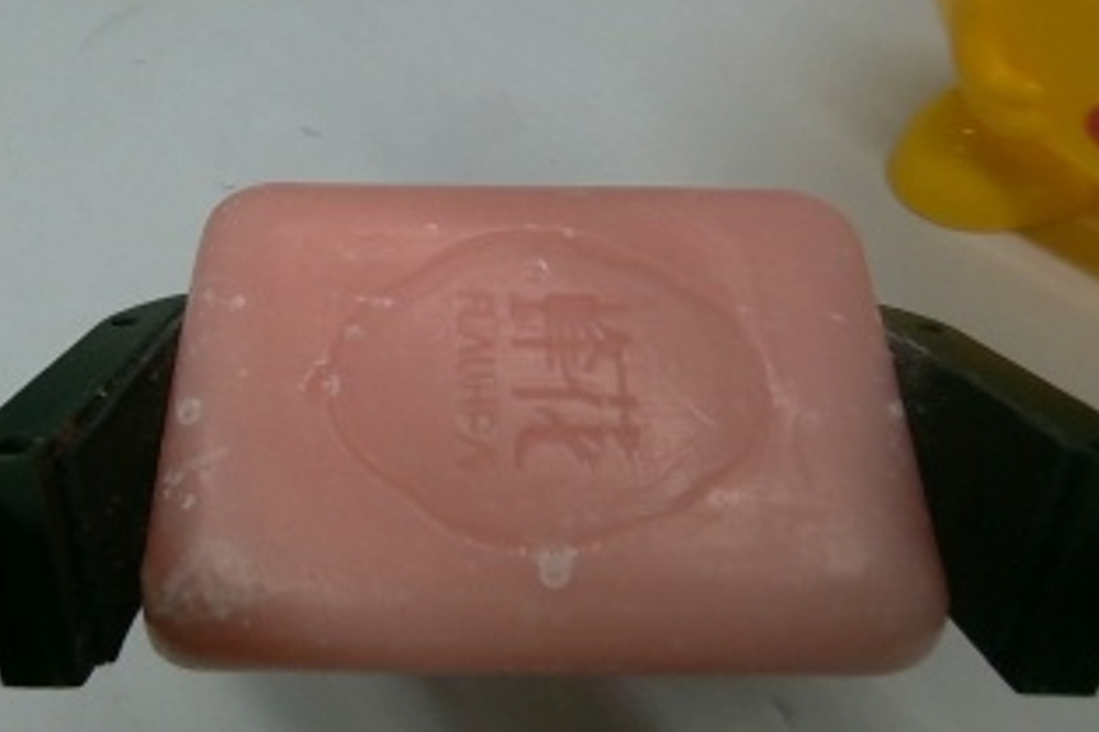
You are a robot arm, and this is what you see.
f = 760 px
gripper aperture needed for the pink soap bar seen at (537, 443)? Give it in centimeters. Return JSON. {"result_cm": 4.8}
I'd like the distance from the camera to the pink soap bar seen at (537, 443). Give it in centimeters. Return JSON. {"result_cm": 7.1}
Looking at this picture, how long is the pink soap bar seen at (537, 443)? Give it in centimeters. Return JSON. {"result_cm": 7.2}
